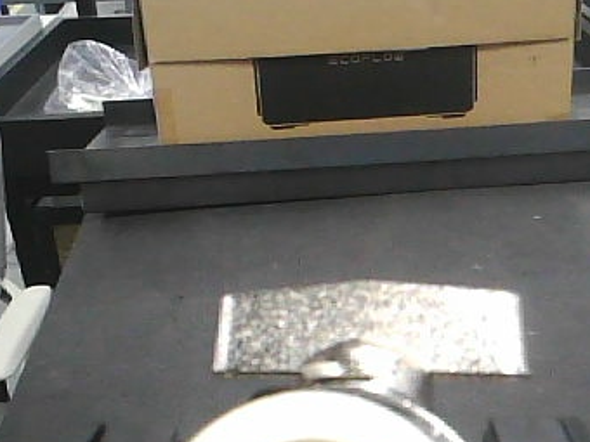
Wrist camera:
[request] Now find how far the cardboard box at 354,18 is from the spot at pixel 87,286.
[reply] 38.5 cm.
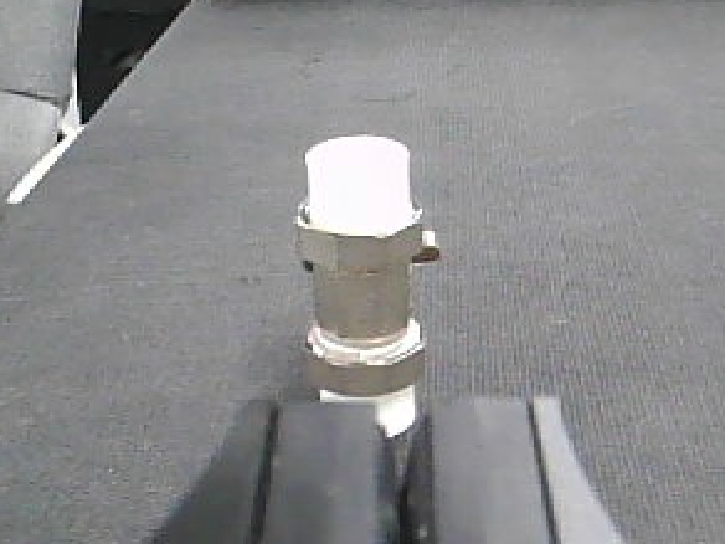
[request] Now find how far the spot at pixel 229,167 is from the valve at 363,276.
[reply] 26.0 cm.
